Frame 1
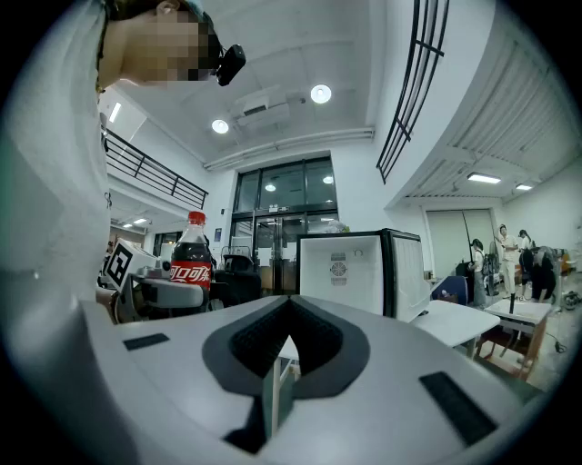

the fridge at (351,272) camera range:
0.76 m
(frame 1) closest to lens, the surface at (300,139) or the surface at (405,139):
the surface at (405,139)
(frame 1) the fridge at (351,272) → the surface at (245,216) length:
4.19 m
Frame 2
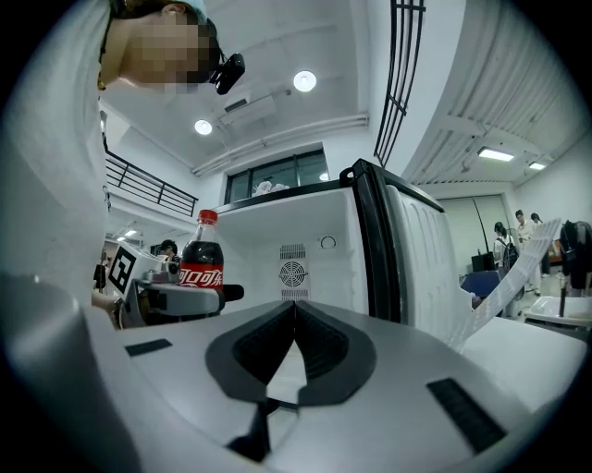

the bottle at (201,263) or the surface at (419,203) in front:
the bottle at (201,263)
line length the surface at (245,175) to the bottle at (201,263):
5.07 m
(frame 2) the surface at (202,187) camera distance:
4.52 m
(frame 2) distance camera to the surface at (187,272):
0.14 m
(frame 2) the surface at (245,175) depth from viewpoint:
4.49 m
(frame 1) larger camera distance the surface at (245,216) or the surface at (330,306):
the surface at (245,216)
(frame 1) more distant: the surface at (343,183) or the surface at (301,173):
the surface at (301,173)
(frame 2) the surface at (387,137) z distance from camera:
2.22 m
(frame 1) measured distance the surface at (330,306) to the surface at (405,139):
3.19 m
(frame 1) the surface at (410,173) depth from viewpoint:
1.80 m
